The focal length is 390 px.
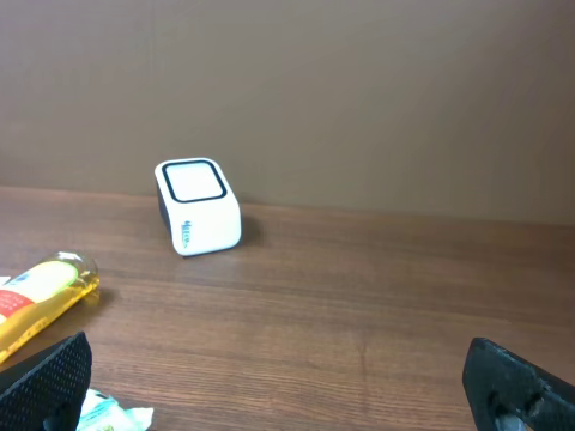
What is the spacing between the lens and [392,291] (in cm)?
44.0

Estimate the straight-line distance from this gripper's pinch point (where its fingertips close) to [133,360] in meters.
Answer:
0.277

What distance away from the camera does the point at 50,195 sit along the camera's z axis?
616 mm

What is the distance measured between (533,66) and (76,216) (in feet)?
2.183

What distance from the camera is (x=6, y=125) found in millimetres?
600

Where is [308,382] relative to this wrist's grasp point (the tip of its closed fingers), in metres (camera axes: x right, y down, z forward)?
(0.020, 0.102, 0.223)

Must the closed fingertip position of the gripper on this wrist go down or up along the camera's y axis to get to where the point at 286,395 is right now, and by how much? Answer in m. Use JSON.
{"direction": "down", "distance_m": 0.107}

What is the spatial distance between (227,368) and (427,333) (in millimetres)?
194

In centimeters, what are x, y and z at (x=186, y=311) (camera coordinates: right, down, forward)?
(-10.1, 9.6, 38.6)

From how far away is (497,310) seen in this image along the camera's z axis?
418mm

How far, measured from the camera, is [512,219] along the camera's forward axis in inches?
24.46

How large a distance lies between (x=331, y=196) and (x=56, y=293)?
1.330ft

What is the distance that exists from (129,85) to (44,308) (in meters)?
0.354

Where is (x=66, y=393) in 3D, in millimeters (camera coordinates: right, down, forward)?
(-48, 39, 83)

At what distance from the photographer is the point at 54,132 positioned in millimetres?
601

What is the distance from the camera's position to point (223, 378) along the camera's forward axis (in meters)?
0.315

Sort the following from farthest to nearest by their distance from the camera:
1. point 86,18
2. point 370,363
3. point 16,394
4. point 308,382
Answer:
point 86,18 → point 370,363 → point 308,382 → point 16,394

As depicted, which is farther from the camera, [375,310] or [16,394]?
[375,310]

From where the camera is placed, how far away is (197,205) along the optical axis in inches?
18.58

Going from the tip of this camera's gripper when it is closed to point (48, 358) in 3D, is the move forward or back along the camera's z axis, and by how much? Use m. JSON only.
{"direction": "back", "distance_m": 0.017}

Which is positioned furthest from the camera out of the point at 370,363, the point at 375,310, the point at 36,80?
the point at 36,80

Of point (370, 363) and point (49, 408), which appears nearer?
point (49, 408)

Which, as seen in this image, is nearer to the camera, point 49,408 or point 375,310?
point 49,408

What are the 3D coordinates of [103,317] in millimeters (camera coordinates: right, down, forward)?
(-177, 99, 369)

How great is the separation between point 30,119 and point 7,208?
145mm

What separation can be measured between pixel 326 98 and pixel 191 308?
0.342m

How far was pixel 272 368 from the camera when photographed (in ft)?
1.076
